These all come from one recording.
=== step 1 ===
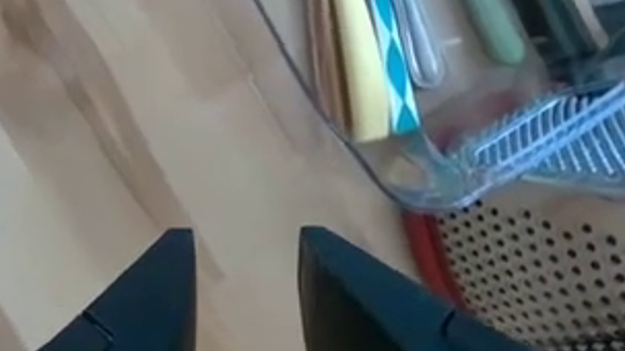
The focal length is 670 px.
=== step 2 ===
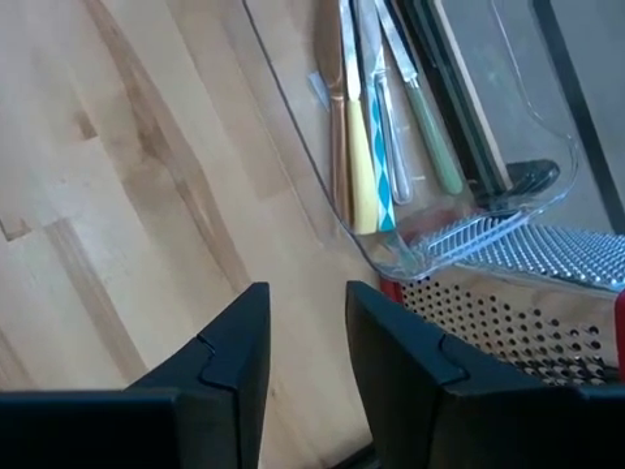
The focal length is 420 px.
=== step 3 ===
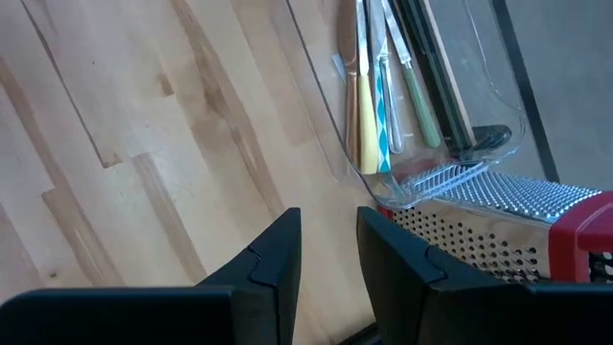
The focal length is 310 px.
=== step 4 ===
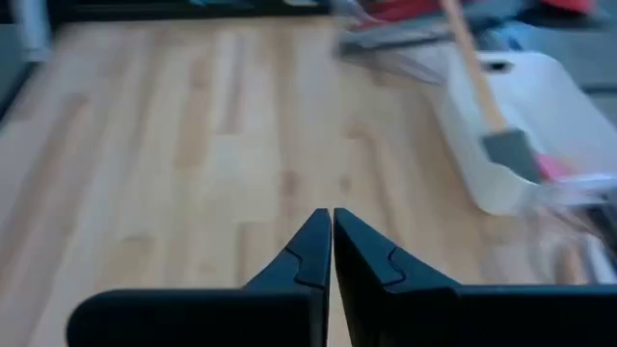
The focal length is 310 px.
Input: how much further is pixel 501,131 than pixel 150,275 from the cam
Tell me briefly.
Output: 2.1 inches farther.
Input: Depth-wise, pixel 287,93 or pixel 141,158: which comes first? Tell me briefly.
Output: Pixel 141,158.
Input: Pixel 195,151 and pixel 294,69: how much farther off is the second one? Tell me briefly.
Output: by 3.7 inches
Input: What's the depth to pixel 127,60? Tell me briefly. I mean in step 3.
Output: Approximately 11.7 inches.
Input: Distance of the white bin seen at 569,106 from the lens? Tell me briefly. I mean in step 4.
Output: About 14.7 inches.
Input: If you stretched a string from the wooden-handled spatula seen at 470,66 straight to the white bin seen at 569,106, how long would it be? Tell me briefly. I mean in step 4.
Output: roughly 4.9 inches
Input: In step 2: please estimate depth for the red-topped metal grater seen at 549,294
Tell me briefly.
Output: 8.8 inches from the camera.
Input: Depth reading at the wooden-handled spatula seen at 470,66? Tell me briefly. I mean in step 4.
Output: About 15.0 inches from the camera.
